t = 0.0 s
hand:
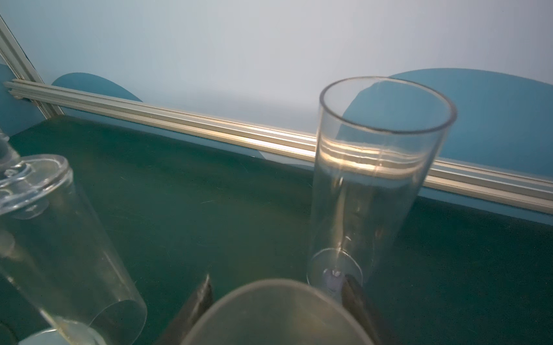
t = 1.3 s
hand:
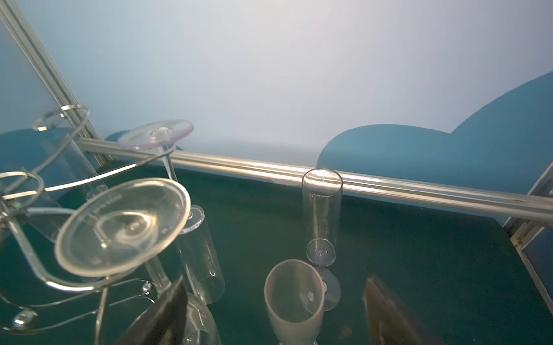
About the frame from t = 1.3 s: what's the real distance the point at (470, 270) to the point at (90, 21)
93 centimeters
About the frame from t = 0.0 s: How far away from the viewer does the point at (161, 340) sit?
6 centimeters
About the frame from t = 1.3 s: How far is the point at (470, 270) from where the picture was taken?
41 centimeters
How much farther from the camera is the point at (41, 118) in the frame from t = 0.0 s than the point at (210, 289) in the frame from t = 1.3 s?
27 centimeters
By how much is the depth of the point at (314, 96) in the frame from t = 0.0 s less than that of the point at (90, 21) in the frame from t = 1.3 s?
14 centimeters
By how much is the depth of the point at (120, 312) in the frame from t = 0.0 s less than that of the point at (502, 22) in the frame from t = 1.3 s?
14 centimeters
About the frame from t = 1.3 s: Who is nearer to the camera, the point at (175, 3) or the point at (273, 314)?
The point at (273, 314)
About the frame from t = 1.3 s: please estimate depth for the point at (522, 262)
41 centimeters
